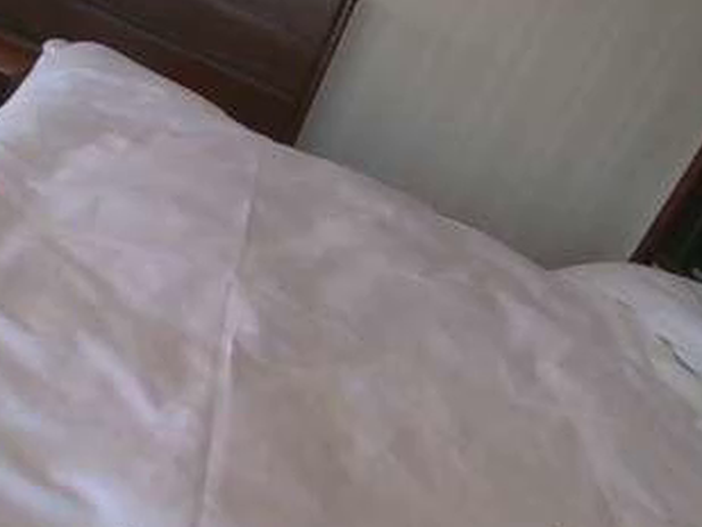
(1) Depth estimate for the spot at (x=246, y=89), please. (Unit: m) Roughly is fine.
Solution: 3.0 meters
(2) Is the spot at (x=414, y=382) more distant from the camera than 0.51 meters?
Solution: yes
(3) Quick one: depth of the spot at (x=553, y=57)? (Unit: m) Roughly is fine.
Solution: 3.5 meters
